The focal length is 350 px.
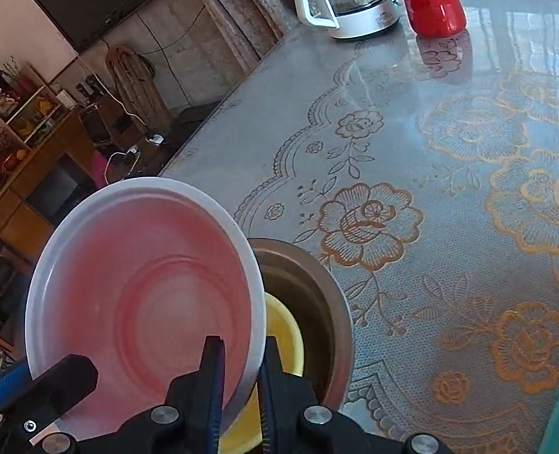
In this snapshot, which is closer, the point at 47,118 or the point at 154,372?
the point at 154,372

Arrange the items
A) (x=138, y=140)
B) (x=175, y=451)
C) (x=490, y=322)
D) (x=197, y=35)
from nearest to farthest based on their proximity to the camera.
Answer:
(x=175, y=451), (x=490, y=322), (x=197, y=35), (x=138, y=140)

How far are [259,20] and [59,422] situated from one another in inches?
49.03

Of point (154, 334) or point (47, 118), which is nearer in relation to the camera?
point (154, 334)

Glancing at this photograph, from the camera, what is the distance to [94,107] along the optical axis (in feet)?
6.324

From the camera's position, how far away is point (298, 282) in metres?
0.219

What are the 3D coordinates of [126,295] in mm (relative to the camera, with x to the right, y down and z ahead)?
(-77, 34, 163)

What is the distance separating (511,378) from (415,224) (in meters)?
0.137

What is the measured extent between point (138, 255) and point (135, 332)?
4.1cm

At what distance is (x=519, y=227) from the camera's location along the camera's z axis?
0.704 feet

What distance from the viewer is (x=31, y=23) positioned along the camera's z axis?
169.8 cm

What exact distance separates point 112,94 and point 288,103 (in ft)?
6.079

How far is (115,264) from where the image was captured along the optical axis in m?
0.159

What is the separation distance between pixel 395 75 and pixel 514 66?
0.162 meters

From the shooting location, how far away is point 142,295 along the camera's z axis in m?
0.166

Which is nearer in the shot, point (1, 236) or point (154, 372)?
point (154, 372)

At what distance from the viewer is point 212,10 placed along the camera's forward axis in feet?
3.533

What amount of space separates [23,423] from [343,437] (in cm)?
11.6

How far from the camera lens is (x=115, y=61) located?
5.330 ft

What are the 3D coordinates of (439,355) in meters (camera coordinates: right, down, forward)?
(0.099, 0.075, 0.188)

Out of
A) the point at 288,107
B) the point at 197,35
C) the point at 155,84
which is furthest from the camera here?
the point at 155,84

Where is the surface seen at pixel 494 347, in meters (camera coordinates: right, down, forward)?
(0.132, 0.068, 0.174)

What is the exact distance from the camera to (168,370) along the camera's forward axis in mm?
157
